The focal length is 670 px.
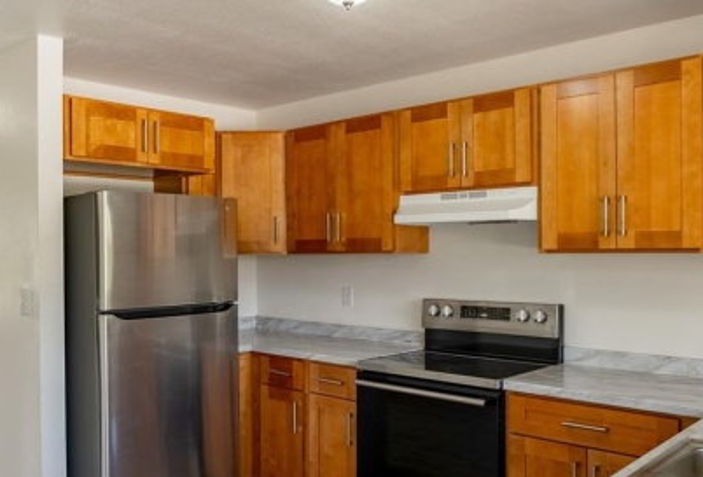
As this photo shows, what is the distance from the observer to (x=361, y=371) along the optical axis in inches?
135

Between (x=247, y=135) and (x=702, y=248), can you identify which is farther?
(x=247, y=135)

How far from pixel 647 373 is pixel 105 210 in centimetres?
259

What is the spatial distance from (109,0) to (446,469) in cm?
248

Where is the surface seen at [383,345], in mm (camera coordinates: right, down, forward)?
(171, 638, 4047)

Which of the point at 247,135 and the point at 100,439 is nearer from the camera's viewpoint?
the point at 100,439

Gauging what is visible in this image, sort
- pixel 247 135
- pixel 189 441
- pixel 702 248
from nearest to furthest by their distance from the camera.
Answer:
pixel 702 248, pixel 189 441, pixel 247 135

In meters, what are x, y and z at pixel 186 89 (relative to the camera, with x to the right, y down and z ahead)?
(-1.04, -0.92, 4.13)

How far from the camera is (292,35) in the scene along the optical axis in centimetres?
318

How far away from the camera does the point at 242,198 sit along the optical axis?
13.5 feet

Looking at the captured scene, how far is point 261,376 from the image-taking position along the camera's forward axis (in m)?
3.95

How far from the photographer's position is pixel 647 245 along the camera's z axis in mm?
2937

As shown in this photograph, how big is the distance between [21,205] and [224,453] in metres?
1.69

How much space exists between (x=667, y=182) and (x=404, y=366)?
137cm

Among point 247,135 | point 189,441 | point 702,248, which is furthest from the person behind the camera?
point 247,135

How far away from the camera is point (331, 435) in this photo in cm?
363

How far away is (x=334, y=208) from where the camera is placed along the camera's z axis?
155 inches

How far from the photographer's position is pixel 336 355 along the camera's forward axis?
3662 millimetres

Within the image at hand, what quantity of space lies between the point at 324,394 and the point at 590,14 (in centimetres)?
222

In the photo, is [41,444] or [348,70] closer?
[41,444]

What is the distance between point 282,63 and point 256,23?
2.20ft

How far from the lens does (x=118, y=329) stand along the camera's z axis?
10.2 feet

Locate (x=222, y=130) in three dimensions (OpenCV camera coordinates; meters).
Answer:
(-0.92, -0.75, 4.67)
